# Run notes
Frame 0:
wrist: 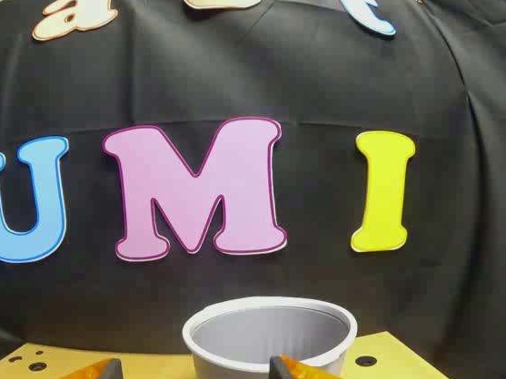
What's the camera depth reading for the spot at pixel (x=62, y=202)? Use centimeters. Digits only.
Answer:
52.0
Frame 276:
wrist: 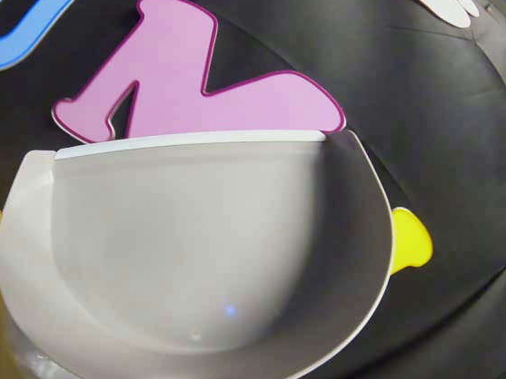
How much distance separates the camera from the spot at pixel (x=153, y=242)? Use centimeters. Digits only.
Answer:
14.5
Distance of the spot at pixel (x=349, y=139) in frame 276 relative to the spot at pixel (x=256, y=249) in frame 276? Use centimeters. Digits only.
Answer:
9.6
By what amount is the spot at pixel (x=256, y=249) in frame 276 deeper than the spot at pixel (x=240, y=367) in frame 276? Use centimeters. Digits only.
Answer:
5.0
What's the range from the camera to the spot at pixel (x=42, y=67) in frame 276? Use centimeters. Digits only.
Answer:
33.2
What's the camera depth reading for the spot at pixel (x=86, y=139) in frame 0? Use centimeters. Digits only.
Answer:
53.6
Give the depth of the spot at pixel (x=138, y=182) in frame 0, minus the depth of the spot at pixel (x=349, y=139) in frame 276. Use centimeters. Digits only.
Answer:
37.0
